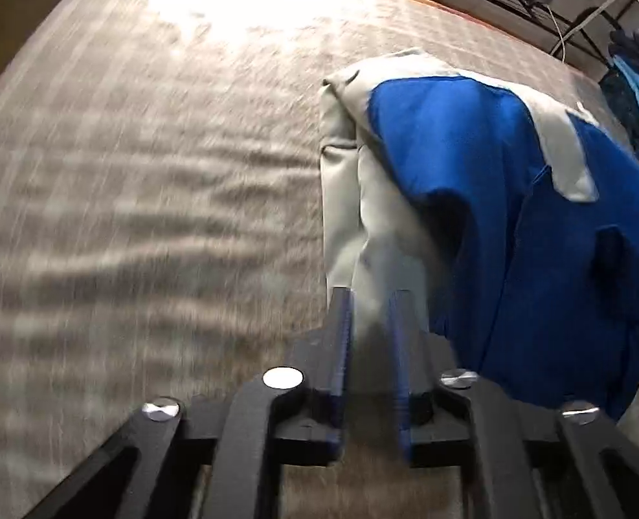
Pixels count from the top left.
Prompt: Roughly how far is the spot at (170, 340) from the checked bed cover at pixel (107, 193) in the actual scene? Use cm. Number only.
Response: 10.6

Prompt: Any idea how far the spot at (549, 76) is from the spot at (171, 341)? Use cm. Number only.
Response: 61.7

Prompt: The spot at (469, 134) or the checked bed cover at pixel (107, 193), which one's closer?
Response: spot at (469, 134)

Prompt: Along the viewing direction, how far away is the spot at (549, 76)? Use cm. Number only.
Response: 50.3

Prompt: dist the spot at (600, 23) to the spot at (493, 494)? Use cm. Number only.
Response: 172.1

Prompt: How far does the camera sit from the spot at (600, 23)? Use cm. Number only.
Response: 106.5

